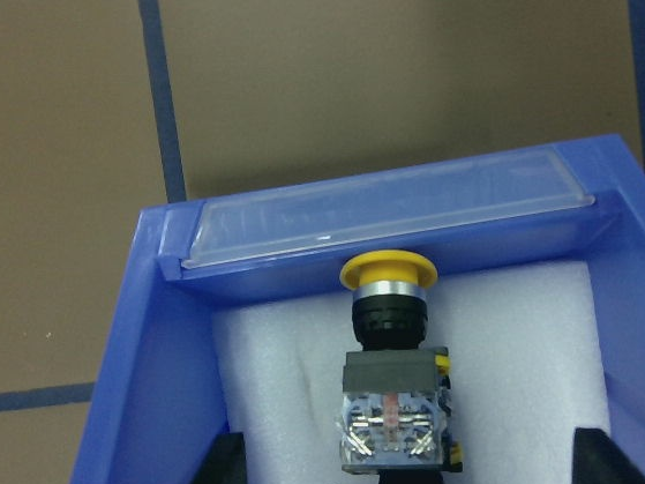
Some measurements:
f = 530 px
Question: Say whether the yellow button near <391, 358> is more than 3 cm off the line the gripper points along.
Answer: No.

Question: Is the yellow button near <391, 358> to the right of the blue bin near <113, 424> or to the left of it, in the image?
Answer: Right.

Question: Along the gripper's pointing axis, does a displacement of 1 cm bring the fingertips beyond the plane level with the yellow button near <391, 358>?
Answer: No.

